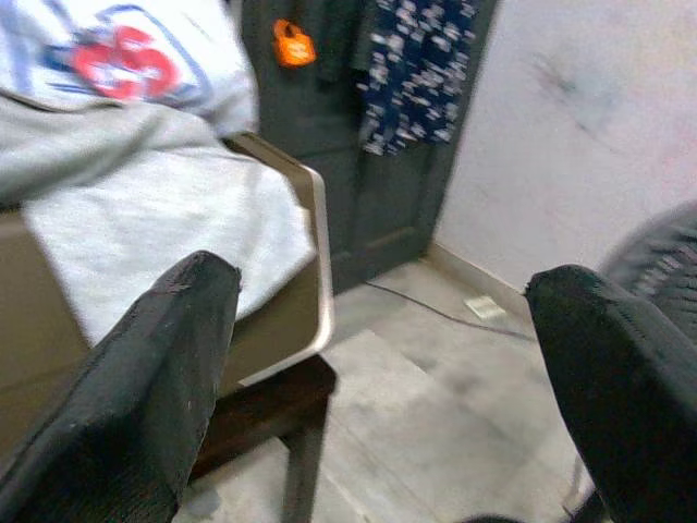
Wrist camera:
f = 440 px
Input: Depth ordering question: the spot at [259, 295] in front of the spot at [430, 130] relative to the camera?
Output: Yes.
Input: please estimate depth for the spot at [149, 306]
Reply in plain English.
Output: It's roughly 6.9 centimetres from the lens.
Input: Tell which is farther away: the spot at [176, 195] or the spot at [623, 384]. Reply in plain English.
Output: The spot at [176, 195], by depth.
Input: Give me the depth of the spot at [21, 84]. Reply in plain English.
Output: About 35.6 centimetres.
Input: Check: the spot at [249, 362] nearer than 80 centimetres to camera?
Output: Yes.
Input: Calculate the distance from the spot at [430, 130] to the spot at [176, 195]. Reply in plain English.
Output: Approximately 96.8 centimetres.
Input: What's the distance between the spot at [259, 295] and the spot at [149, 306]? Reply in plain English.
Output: They're about 29.8 centimetres apart.
